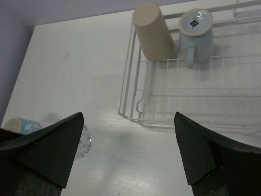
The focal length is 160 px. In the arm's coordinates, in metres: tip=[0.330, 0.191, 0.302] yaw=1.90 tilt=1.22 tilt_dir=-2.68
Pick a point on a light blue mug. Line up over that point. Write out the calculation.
Light blue mug: at (196, 34)
Spot straight below the gripper: (172, 138)
Gap right in the image ≈ 0.079 m
Gap up in the image ≈ 0.189 m
Image right, in the arm's axes = (cos(yaw), sin(yaw)) = (cos(1.90), sin(1.90)) = (-0.323, 0.946)
Image up, in the arm's axes = (-sin(yaw), cos(yaw)) = (-0.946, -0.323)
Move = gap right × image right + gap up × image up = 0.079 × (-0.323, 0.946) + 0.189 × (-0.946, -0.323) = (-0.204, 0.014) m
Target = tip + move = (0.330, 0.191) + (-0.204, 0.014) = (0.126, 0.205) m
Length of the move = √((-0.204)² + 0.014²) = 0.204 m
Lined up before the move (within 0.02 m)? 0.204 ≥ 0.02, so no
